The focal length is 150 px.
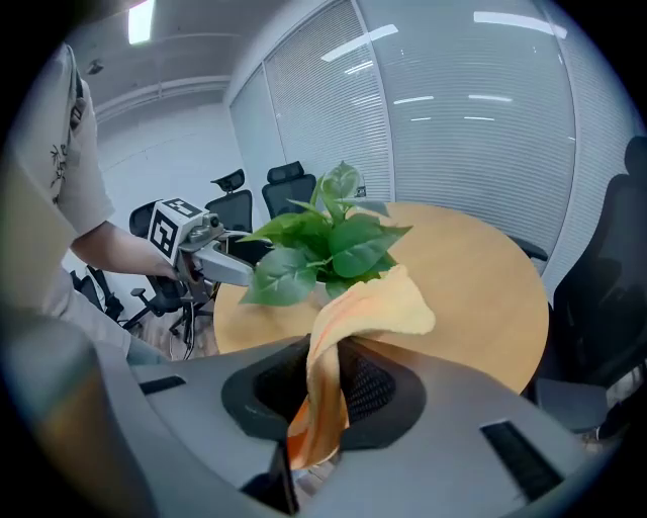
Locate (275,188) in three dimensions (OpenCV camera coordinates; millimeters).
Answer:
(-470, -658, 1316)

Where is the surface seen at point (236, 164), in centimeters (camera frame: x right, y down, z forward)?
(-137.2, -144.8, 192.2)

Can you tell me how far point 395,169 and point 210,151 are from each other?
250.1 cm

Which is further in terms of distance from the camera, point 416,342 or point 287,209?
point 287,209

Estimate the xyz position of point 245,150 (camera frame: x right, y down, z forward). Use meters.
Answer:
(-1.159, -1.565, 1.775)

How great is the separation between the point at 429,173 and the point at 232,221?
1519 mm

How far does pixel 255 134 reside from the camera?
1479 millimetres

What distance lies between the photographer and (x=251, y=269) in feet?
0.540

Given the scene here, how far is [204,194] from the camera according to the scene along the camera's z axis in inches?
71.15

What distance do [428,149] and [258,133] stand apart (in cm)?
182.3

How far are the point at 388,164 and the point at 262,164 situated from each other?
1.588m

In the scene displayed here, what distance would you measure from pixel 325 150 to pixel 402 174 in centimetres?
65.0

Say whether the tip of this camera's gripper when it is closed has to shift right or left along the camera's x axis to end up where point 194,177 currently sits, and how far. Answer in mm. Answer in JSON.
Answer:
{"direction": "left", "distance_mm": 1883}

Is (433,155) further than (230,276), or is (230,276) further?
(433,155)

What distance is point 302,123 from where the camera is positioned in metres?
1.058

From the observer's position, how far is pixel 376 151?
851 millimetres

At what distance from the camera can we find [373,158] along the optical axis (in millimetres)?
892

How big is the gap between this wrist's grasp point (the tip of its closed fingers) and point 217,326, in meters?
0.267

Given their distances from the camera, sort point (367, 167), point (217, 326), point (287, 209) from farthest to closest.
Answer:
1. point (287, 209)
2. point (367, 167)
3. point (217, 326)

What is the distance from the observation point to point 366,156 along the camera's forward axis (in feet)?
2.994

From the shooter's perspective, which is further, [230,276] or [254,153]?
[254,153]

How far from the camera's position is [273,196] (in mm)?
1340

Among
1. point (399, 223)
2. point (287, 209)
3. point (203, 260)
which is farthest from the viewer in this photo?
point (287, 209)

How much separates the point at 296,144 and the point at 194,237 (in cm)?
148.6

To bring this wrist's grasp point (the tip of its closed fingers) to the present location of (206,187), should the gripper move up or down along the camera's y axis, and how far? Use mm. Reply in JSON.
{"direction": "up", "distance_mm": 1104}

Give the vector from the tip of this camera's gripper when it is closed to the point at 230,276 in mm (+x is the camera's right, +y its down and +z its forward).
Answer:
(-104, -32, 56)

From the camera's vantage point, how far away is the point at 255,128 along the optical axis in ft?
4.703
